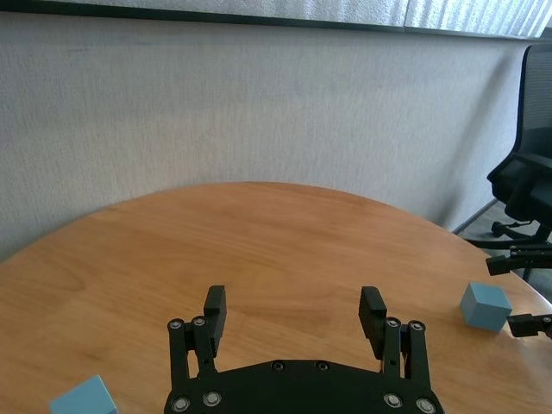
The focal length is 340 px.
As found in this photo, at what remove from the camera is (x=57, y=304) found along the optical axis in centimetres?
31.9

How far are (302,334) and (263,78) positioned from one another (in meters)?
0.439

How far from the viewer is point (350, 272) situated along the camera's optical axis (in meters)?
0.383

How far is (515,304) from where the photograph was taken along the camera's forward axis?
0.349 metres

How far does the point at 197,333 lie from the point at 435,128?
1.226 metres

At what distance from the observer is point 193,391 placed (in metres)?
0.103

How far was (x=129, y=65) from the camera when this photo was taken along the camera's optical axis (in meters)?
0.429

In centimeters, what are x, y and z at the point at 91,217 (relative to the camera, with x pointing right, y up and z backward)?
(-24.3, -1.0, -45.4)

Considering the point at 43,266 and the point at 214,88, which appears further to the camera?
the point at 214,88

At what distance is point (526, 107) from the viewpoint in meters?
1.382

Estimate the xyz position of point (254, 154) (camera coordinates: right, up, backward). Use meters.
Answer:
(-0.034, 0.105, -0.638)

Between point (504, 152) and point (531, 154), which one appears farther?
point (504, 152)

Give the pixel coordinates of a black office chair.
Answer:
[525,165]

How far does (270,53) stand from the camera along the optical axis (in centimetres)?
56.8

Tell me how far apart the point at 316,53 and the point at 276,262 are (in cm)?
44.2

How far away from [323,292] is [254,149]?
35.5cm

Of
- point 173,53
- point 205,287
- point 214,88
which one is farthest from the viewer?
point 214,88

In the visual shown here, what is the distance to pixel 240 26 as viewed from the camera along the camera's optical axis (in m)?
0.511
